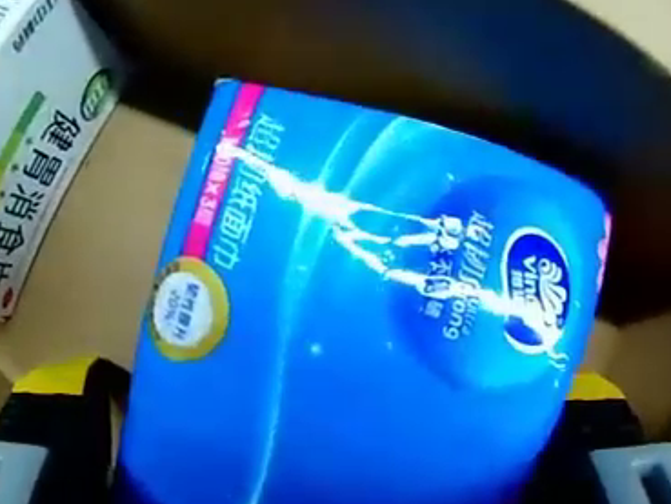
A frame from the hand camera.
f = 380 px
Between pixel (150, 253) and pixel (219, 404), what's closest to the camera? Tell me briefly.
Closer: pixel (219, 404)
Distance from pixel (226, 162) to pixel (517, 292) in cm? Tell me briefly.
roughly 6.1 centimeters
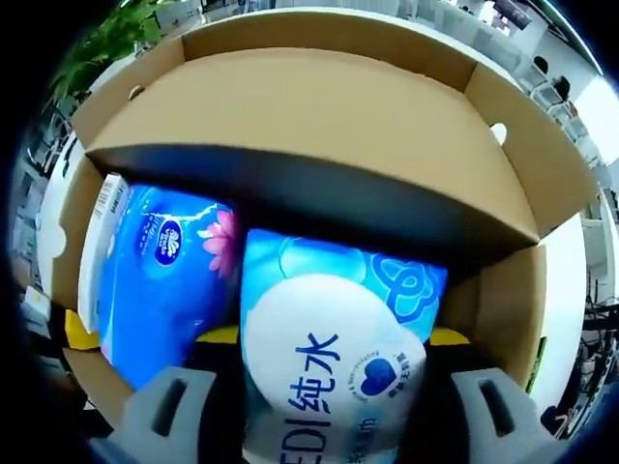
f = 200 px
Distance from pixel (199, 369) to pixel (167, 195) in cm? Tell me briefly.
roughly 8.3 centimeters
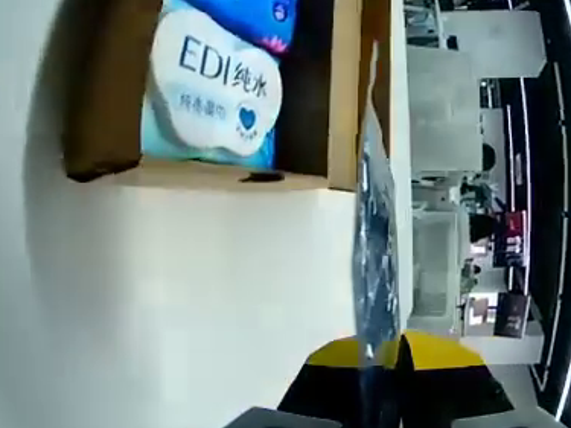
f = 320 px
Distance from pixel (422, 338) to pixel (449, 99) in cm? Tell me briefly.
roughly 114.9 centimeters
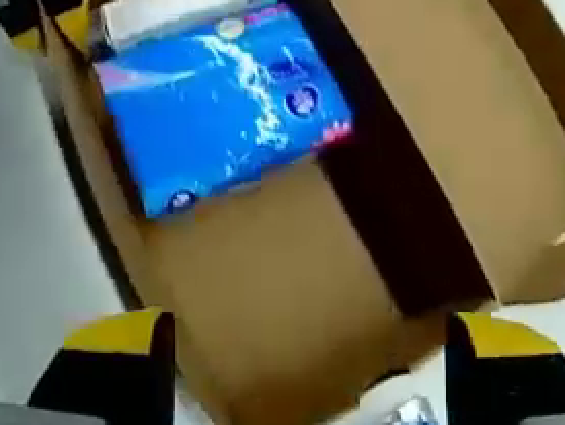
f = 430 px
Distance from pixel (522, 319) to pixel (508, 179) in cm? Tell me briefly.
roughly 14.0 centimeters
